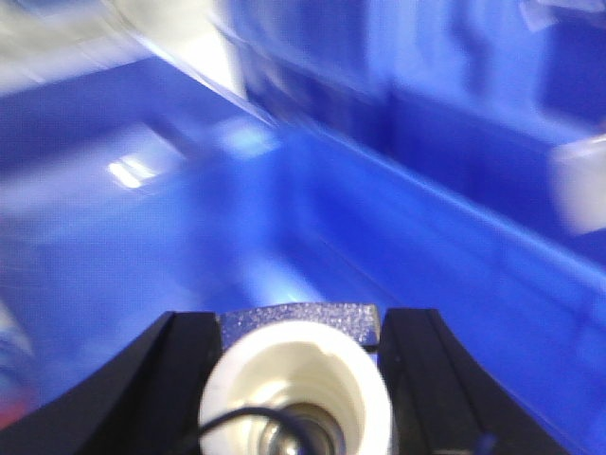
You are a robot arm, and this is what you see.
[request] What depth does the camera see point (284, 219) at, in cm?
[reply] 55.8 cm.
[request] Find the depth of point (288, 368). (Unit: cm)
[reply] 10.5 cm.
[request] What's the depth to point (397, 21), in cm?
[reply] 54.3 cm.
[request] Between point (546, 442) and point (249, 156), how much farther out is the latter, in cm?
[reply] 42.6 cm.
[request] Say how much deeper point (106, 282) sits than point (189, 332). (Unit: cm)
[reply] 35.3 cm.
